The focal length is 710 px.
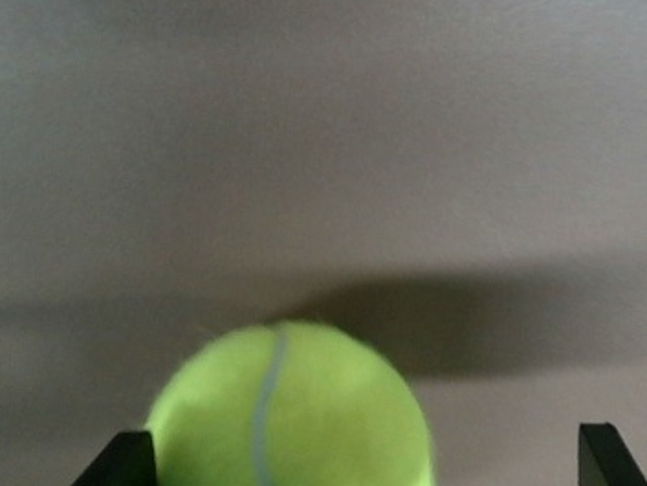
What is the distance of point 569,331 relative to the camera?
0.19 meters

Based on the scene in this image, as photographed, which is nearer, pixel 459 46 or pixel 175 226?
pixel 459 46

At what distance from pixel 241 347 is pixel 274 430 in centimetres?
2.2

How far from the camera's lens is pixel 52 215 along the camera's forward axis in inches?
7.21

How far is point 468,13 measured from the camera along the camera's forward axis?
0.508ft

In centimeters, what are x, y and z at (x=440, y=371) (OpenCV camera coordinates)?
(3.2, 3.5, 19.5)

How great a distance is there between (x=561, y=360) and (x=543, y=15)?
93mm

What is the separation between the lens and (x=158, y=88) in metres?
0.17

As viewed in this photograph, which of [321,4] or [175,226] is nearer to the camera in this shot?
[321,4]

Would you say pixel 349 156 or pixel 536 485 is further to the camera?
pixel 536 485

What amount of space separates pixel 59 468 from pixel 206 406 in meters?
0.09

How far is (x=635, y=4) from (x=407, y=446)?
0.369 ft

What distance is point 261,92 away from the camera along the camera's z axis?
0.546 ft

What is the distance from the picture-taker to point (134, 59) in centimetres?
16.6

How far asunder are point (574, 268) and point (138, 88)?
11.6 centimetres

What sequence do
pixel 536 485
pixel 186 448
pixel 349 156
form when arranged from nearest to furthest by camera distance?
1. pixel 186 448
2. pixel 349 156
3. pixel 536 485

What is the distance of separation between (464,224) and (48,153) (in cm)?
10.2

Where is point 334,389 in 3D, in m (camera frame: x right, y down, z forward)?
(0.003, 0.031, 0.156)

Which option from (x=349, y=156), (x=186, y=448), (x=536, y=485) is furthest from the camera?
(x=536, y=485)

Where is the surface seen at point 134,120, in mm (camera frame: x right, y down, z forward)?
(-44, -29, 172)

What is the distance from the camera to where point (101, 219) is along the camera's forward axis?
18.3cm

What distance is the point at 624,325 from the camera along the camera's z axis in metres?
0.18

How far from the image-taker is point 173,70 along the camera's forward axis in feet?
0.54
